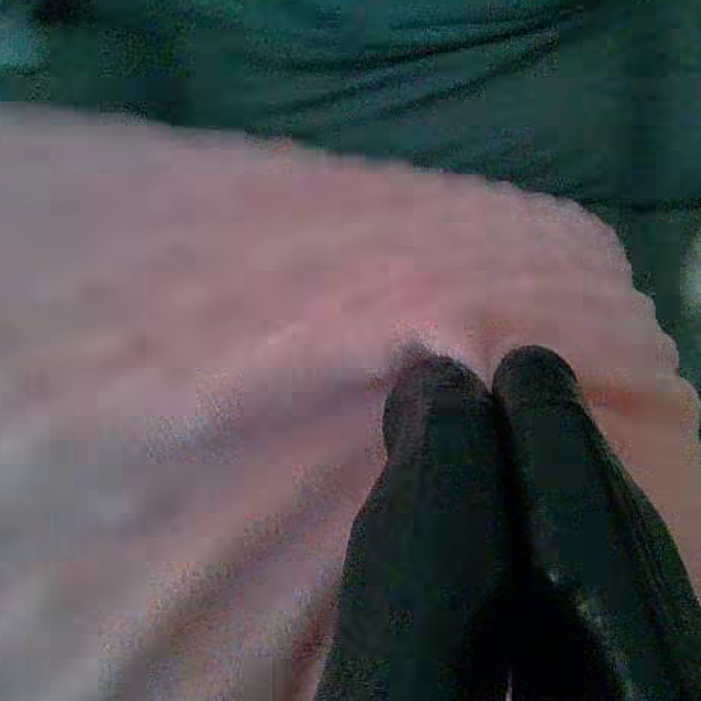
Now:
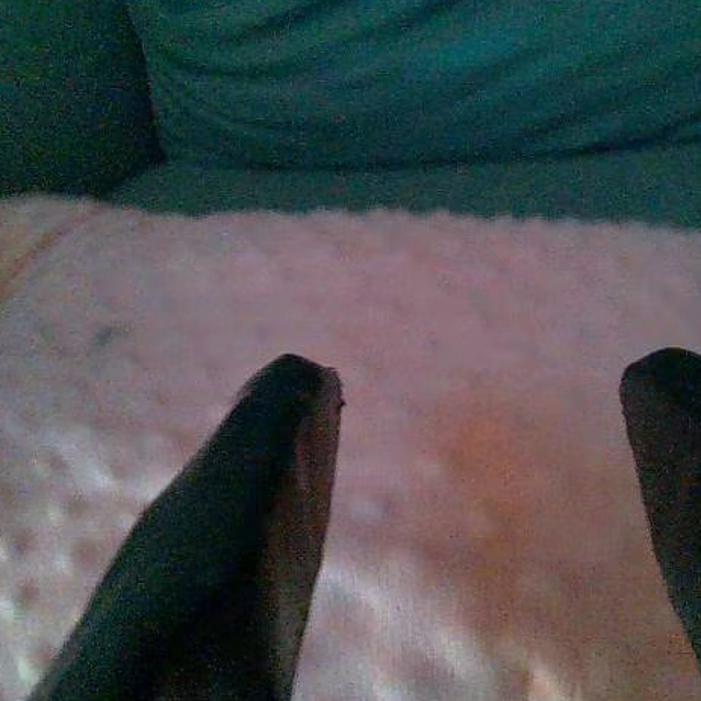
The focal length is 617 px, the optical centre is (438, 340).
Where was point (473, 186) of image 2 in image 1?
hidden
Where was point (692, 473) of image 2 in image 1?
on the gripper
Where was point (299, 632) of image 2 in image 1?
on the gripper
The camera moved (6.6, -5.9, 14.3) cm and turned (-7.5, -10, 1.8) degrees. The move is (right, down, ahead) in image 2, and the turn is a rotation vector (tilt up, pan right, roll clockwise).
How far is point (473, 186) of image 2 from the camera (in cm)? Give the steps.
In image 1: hidden, so can't triangulate
Depth ~ 41.0 cm
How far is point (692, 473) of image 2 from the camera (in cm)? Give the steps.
In image 1: it moves with the camera, so can't triangulate
Depth ~ 7.7 cm
